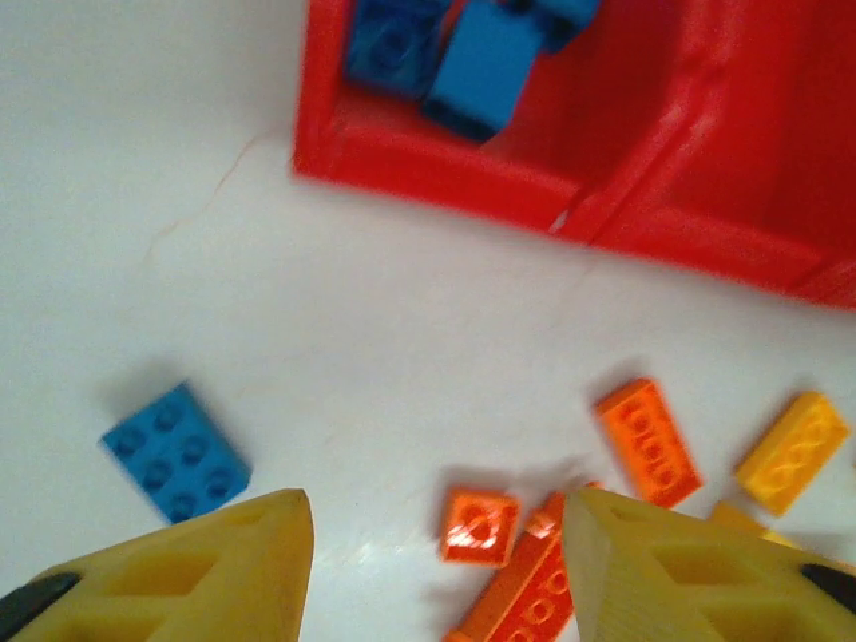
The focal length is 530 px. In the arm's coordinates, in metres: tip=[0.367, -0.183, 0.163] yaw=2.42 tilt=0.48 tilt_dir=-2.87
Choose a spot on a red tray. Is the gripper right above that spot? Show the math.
Red tray: at (685, 137)
Where the gripper would land: (349, 385)
Offset right in the picture ≈ 0.103 m
Offset up in the picture ≈ 0.089 m
Picture right, in the arm's axes = (cos(yaw), sin(yaw)) = (cos(2.42), sin(2.42)) = (-0.751, 0.661)
Picture up, in the arm's axes = (-sin(yaw), cos(yaw)) = (-0.661, -0.751)
Move = offset right · picture right + offset up · picture up = 0.103 · (-0.751, 0.661) + 0.089 · (-0.661, -0.751) = (-0.136, 0.001) m
Target = tip + move = (0.367, -0.183) + (-0.136, 0.001) = (0.231, -0.182) m
Distance to move = √((-0.136)² + 0.001²) = 0.136 m
Lined up (within 0.02 m)? 0.136 ≥ 0.02, so no
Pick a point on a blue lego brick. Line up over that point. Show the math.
Blue lego brick: at (167, 444)
Where the gripper would land: (349, 385)
Offset right in the picture ≈ -0.070 m
Offset up in the picture ≈ -0.016 m
Picture right, in the arm's axes = (cos(yaw), sin(yaw)) = (cos(2.42), sin(2.42)) = (-0.751, 0.661)
Picture up, in the arm's axes = (-sin(yaw), cos(yaw)) = (-0.661, -0.751)
Move = offset right · picture right + offset up · picture up = -0.070 · (-0.751, 0.661) + (-0.016) · (-0.661, -0.751) = (0.063, -0.034) m
Target = tip + move = (0.367, -0.183) + (0.063, -0.034) = (0.430, -0.217) m
Distance to move = √(0.063² + (-0.034)²) = 0.072 m
Lined up already (within 0.02 m)? 0.072 ≥ 0.02, so no
